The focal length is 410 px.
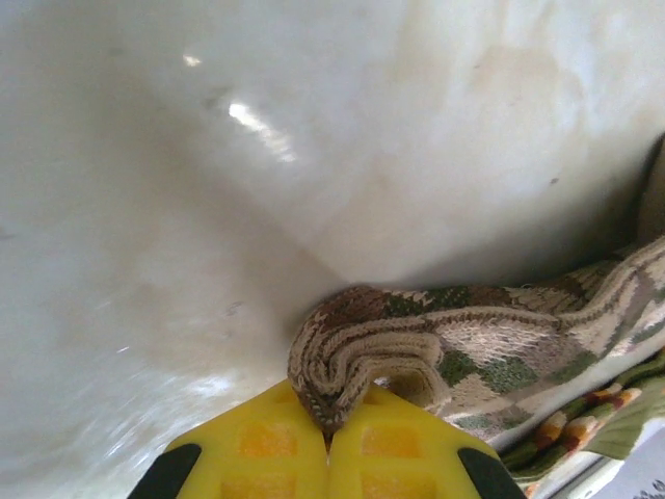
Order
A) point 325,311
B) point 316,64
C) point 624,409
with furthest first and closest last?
point 624,409 → point 325,311 → point 316,64

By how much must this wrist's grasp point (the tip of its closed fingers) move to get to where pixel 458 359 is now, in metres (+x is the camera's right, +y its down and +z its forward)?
(0.030, -0.010, 0.001)

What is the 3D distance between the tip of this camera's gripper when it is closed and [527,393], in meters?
0.055

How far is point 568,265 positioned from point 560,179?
4.2 centimetres

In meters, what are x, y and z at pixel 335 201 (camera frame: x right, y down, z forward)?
(0.002, -0.009, 0.070)

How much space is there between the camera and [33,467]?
0.073 meters

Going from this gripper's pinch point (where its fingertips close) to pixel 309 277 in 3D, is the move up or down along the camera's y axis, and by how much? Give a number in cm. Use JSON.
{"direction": "up", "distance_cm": 3.0}

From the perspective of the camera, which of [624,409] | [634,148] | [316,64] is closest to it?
[316,64]

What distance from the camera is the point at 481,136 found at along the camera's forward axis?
0.078 metres

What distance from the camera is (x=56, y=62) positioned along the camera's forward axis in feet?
0.140

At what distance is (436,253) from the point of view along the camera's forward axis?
0.302 feet

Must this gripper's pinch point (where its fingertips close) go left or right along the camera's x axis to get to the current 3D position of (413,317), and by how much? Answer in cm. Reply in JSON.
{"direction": "right", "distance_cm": 1.8}

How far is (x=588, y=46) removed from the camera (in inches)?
3.05

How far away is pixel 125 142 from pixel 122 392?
0.151ft

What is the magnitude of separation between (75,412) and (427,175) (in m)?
0.076

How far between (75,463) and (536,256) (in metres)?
0.120

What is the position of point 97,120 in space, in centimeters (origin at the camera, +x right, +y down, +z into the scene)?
(-2.7, -1.5, 4.7)

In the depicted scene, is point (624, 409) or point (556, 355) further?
point (624, 409)

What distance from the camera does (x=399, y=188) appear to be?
76 mm

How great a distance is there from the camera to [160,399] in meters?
0.078

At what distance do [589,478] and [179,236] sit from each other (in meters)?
0.541

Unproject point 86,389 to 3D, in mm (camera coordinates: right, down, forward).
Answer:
(-40, 23, 68)

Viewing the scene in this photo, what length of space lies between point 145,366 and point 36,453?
2.5 cm

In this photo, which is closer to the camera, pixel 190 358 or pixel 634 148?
pixel 190 358

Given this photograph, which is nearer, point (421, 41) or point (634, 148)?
point (421, 41)

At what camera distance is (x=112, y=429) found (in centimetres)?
7.6

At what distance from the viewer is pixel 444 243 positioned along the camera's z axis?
91mm
